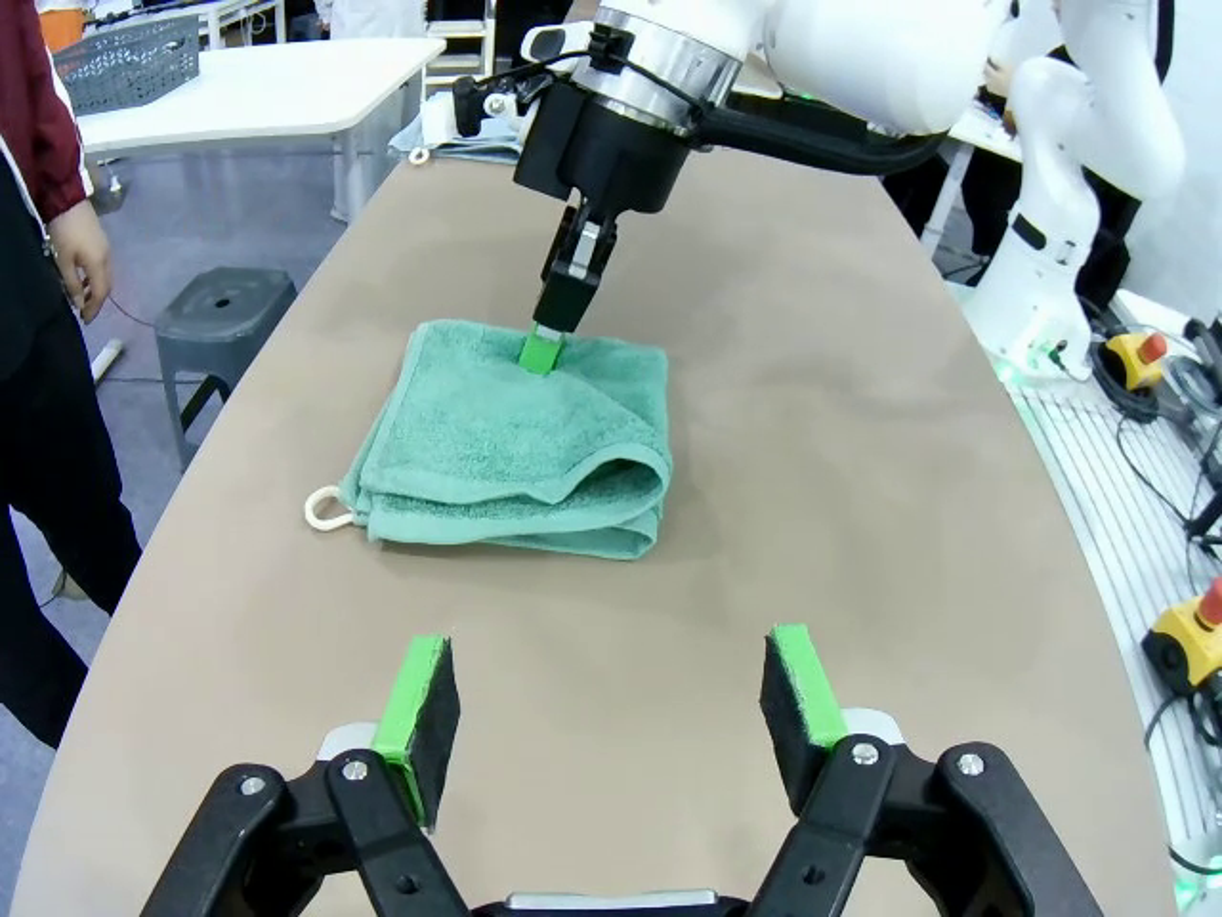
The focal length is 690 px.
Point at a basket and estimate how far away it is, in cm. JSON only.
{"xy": [121, 67], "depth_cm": 85.0}
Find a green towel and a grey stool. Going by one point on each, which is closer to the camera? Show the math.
Green towel: pixel (485, 449), depth ≈ 38.7 cm
Grey stool: pixel (222, 316), depth ≈ 122.2 cm
Comparison: 38.7 < 122.2
Closer: green towel
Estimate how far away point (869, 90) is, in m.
0.32
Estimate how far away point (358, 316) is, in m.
0.49
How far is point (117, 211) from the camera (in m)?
2.41
